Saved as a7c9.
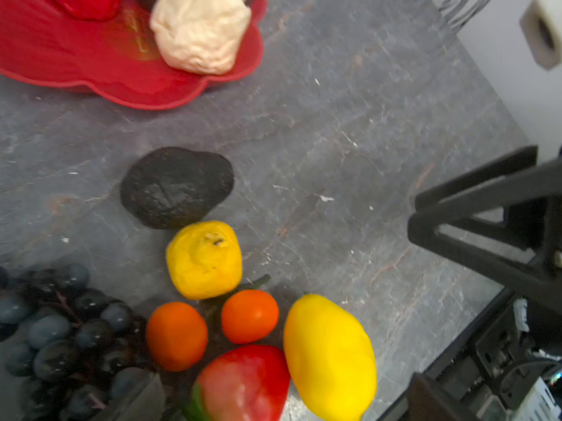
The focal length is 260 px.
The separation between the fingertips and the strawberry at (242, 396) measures 3 inches.
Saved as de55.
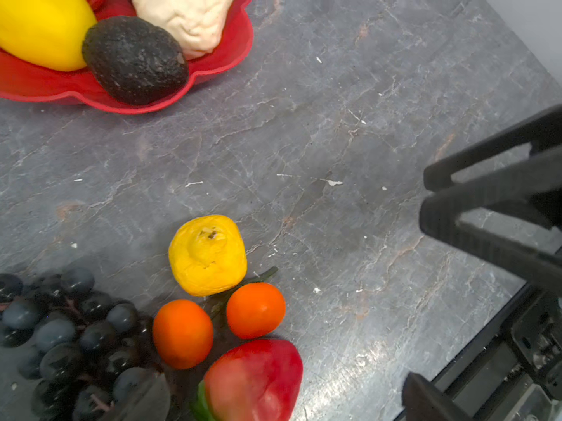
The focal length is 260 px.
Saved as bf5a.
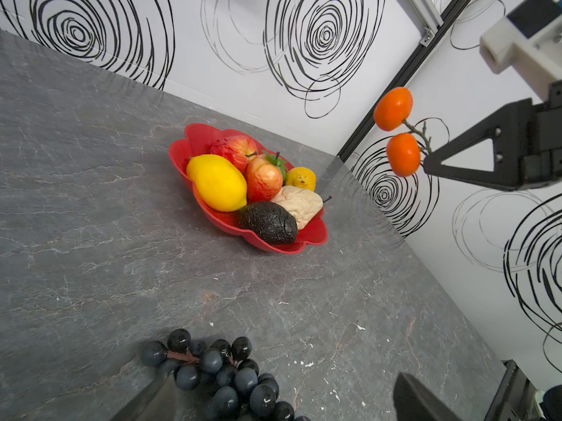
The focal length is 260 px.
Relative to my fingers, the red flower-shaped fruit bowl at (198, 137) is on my left.
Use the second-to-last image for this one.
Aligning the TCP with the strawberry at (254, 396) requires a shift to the left.
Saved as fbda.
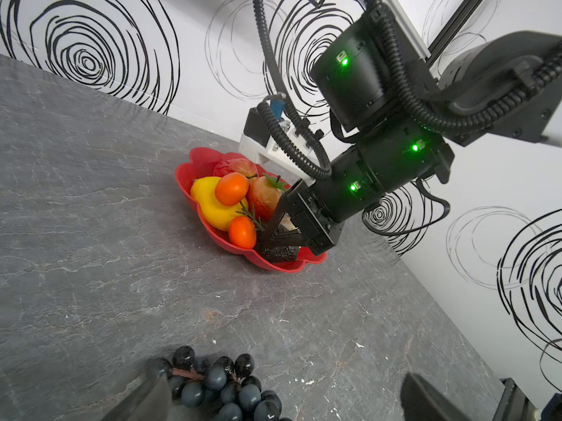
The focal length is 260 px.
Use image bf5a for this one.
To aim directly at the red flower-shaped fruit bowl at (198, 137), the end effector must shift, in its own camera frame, up.
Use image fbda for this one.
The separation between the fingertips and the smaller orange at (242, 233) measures 9 inches.
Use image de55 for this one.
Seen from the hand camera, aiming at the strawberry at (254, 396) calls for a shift down.
